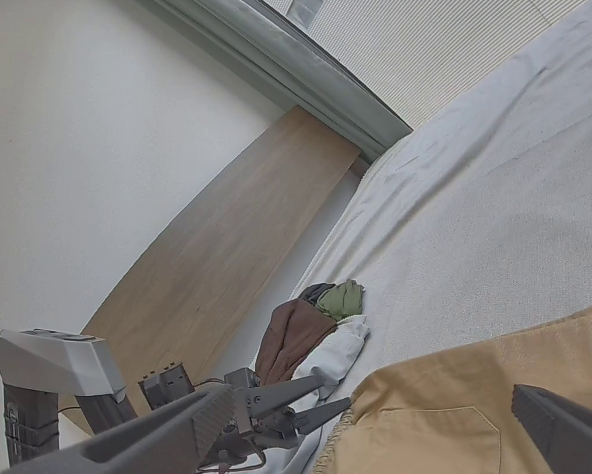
When you look at this photo, can you tell me which of the two, pixel 183,315 or pixel 325,203, is positioned farther away from the camera that took it?
=> Looks like pixel 325,203.
What's the front-to-back distance from pixel 333,473 to pixel 419,114, relative to the camera?
=> I'd say 95.0 centimetres.
At what distance from the camera does pixel 145,280 appear?
=> I'd estimate 96.0 centimetres.
Looking at this photo, what's the depth of pixel 339,49?
=> Estimated at 123.2 centimetres.
What's the distance from my viewpoint to pixel 236,11?
=> That's 115.1 centimetres.
Work out how far pixel 236,11 is from pixel 183,315.
=> I get 122.4 centimetres.
